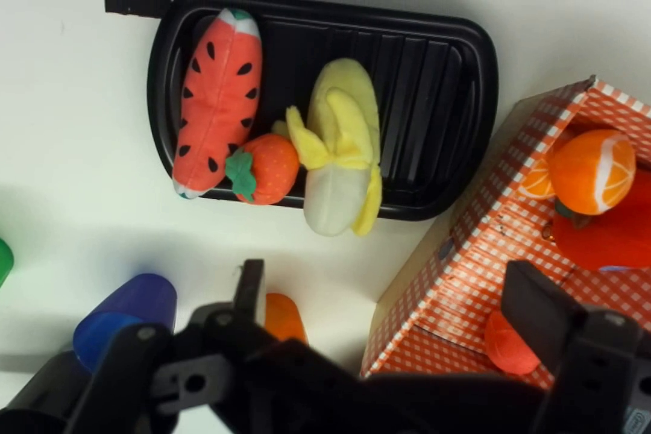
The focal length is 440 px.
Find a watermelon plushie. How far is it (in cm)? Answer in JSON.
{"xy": [219, 102], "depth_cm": 30.9}
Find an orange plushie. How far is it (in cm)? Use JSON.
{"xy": [594, 172], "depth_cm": 27.6}
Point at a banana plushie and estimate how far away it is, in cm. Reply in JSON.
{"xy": [343, 144], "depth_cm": 29.8}
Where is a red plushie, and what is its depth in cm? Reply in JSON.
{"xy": [270, 169], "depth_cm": 30.6}
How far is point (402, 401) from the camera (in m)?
0.086
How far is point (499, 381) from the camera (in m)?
0.095
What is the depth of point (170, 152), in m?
0.350
